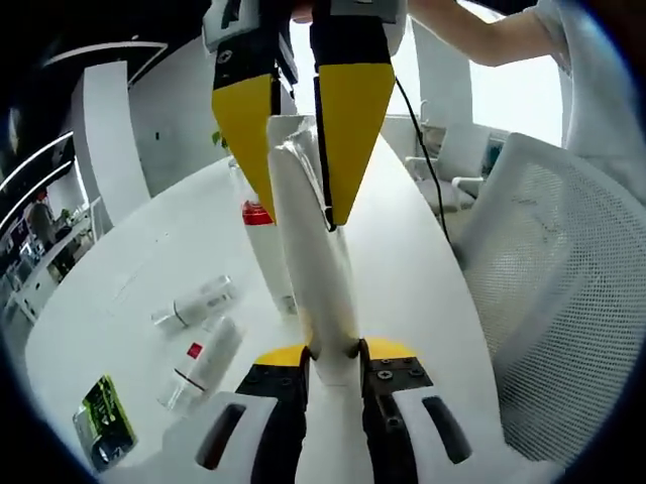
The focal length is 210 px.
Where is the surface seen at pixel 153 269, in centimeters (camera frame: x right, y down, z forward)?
(-33.7, 5.2, 31.1)

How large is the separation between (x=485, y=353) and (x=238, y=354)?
0.808 ft

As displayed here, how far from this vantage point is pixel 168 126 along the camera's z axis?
6.523 feet

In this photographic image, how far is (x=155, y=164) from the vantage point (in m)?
2.260

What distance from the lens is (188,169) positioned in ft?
7.760

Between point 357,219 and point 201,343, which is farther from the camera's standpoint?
point 357,219

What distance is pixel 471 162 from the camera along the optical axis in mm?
1178

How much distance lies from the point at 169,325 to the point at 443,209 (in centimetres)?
138.5

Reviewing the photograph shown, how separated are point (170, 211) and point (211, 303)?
0.556m

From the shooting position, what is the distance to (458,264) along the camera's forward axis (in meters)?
0.263

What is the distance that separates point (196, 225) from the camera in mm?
445

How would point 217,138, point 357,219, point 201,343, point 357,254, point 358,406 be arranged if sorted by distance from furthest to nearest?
point 217,138 → point 357,219 → point 357,254 → point 201,343 → point 358,406

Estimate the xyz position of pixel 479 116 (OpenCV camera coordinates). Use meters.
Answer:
(1.661, -1.384, 1.593)

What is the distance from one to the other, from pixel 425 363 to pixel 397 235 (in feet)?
0.691

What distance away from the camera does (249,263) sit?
305mm

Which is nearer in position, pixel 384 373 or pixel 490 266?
pixel 384 373

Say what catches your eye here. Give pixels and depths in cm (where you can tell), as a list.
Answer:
- white spray bottle (208, 358): 15.5 cm
- clear bottle (196, 303)
- green packet (105, 421)
- red-capped white bottle (265, 247): 15.7 cm
- white table (121, 292)

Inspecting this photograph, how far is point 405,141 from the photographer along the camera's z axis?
1.974m
